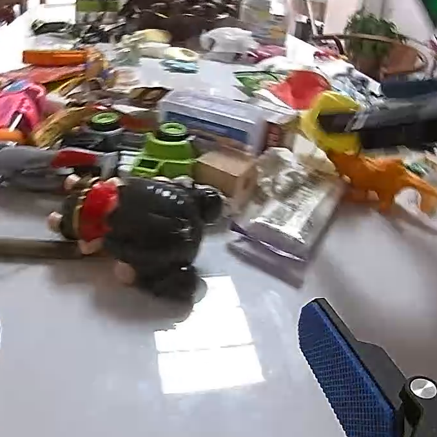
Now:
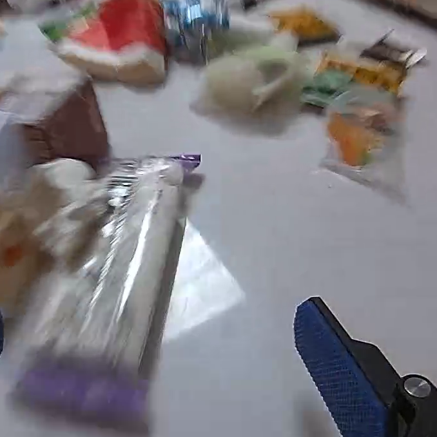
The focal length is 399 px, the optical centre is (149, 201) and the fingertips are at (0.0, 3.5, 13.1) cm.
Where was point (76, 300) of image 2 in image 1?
[284, 210]
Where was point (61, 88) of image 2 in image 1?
[285, 112]
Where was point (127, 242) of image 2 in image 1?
[314, 199]
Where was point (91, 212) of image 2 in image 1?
[297, 179]
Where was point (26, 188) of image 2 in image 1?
[262, 155]
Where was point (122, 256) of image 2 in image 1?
[310, 204]
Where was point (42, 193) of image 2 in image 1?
[273, 160]
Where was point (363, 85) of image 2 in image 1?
out of view
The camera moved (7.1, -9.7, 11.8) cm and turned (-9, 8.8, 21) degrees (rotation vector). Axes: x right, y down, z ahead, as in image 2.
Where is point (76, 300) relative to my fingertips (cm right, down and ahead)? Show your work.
Same point in image 1: (284, 210)
Lens distortion: small
Without the rotation = (284, 210) rotated by (9, -8.8, -21) degrees = (205, 112)
Disparity in y = 112 − 300 = -188 px
Pixels from centre = 112 − 201 = -89 px
Depth = (focal length × move down − pixels from centre × move ahead) ÷ disparity = (399 × (-9.7) − (-89) × 11.8) ÷ (-188) = (-3870.3 − (-1050.2)) ÷ (-188) = -2820.1 ÷ (-188) = 15.0 cm
Right of the camera = (x − centre x) × depth ÷ focal length = (76 − 149) × 15.0 ÷ 399 = -2.7 cm
Down from the camera = (y − centre y) × depth ÷ focal length = (300 − 201) × 15.0 ÷ 399 = 3.7 cm
Offset = (right, down, depth) − fingertips = (-2.7, 3.7, 15.0) − (0.0, 3.5, 13.1) = (-2.7, 0.2, 1.9) cm
Between the fingers? no
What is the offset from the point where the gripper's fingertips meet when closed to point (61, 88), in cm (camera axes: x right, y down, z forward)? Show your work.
Same point in image 1: (285, 112)
Lens distortion: too large to triangulate
Estimated depth ≈ 20.8 cm
Right of the camera ≈ -4.8 cm
Down from the camera ≈ -6.1 cm
Offset = (right, down, depth) − fingertips = (-4.8, -6.1, 20.8) − (0.0, 3.5, 13.1) = (-4.8, -9.6, 7.7) cm
Between the fingers? no
